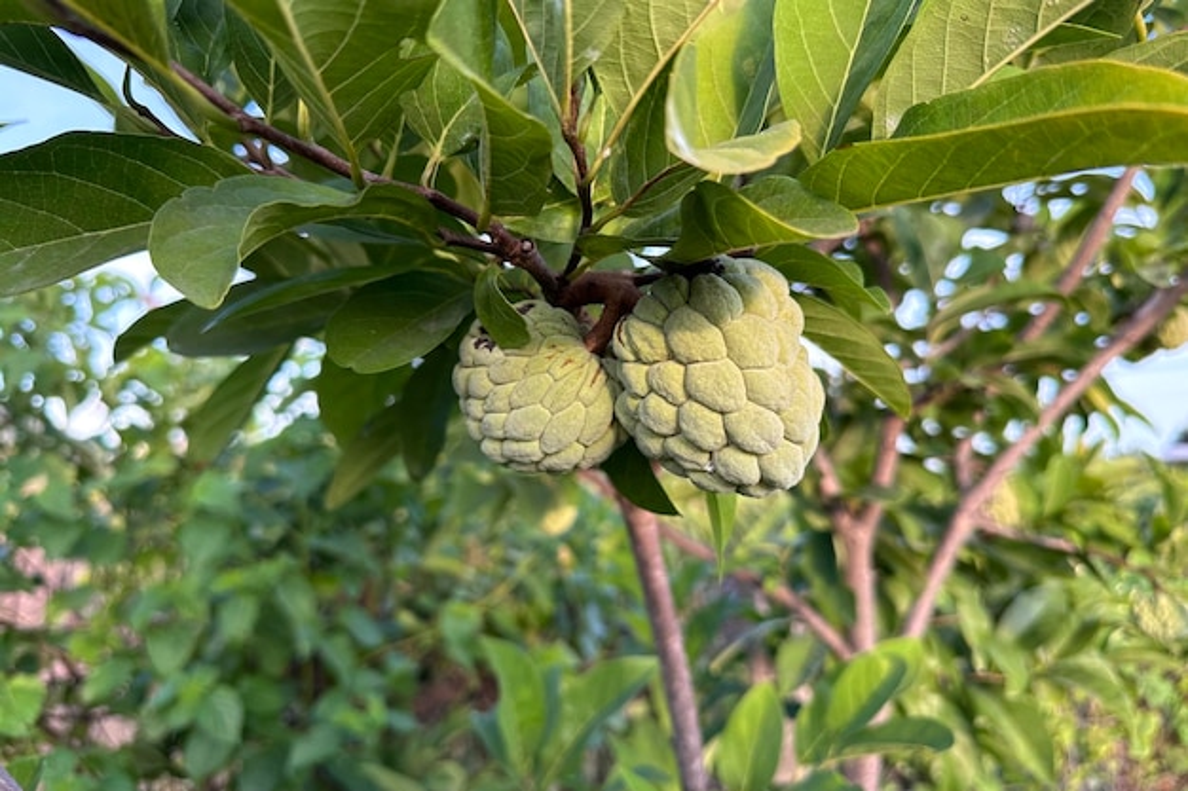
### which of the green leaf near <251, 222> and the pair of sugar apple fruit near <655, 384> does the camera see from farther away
pair of sugar apple fruit

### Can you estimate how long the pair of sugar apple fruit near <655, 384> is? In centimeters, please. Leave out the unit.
13.5

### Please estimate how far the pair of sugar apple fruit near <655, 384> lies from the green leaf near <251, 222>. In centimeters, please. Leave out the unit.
15.9

